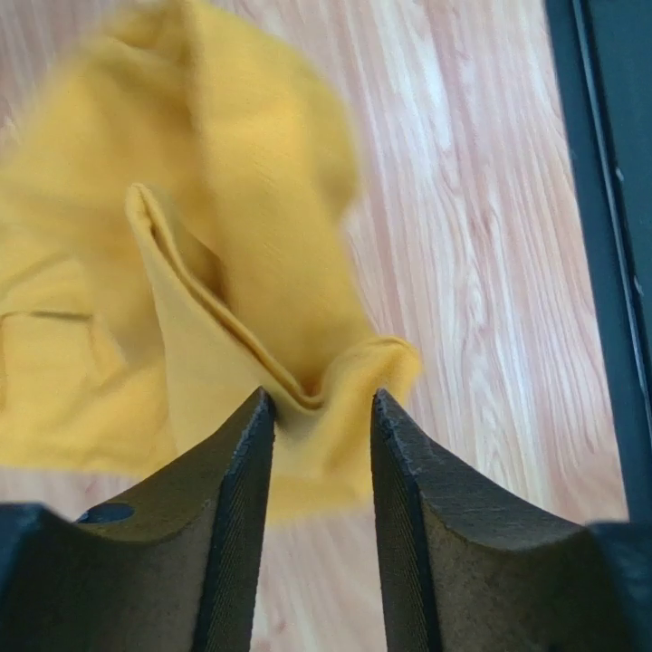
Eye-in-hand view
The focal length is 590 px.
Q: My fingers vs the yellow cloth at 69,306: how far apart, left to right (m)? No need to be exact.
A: 0.18 m to the left.
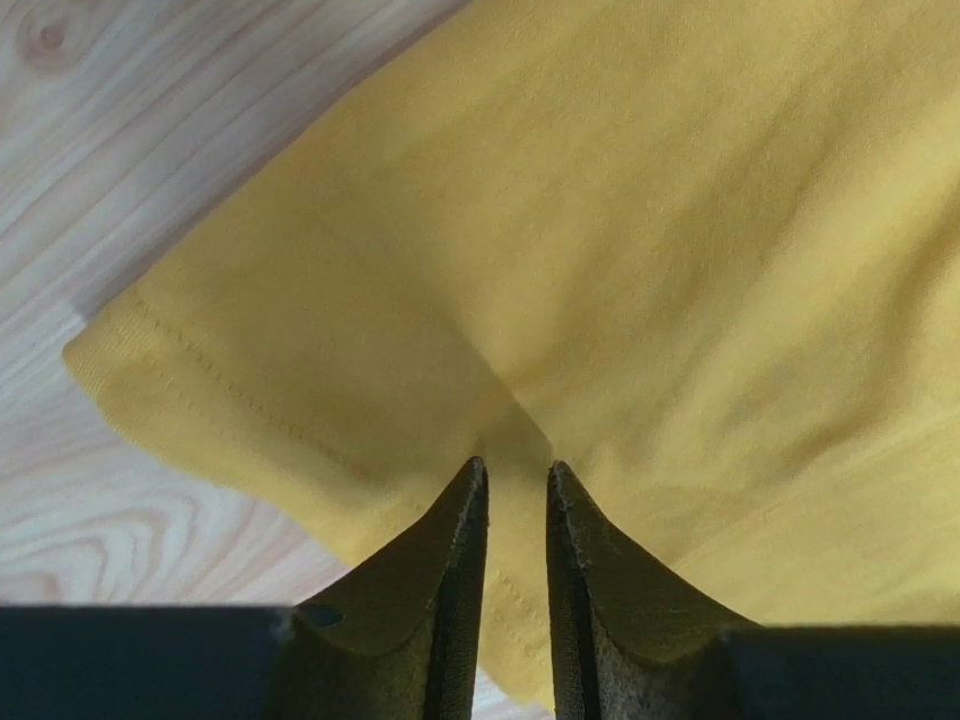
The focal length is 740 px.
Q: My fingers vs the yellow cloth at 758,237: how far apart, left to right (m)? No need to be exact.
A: 0.04 m to the right.
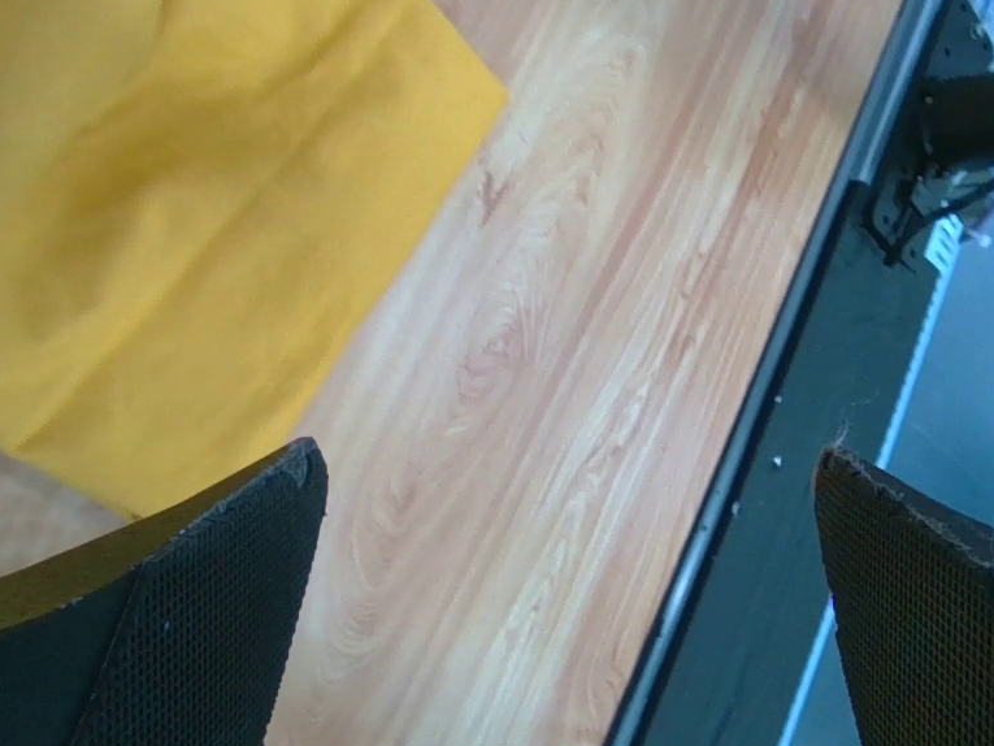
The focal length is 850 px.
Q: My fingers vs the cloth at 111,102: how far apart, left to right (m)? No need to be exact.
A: 0.14 m to the left.
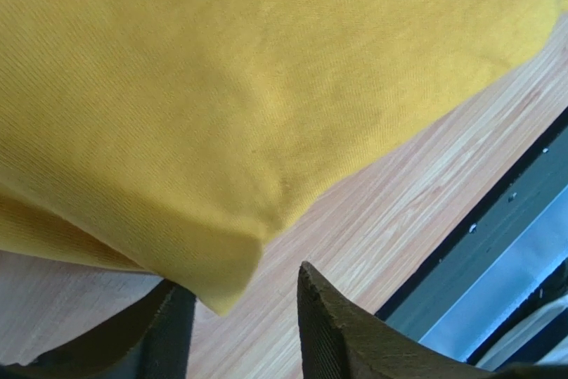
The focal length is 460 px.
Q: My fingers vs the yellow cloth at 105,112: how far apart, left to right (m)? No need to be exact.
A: 0.03 m to the left.
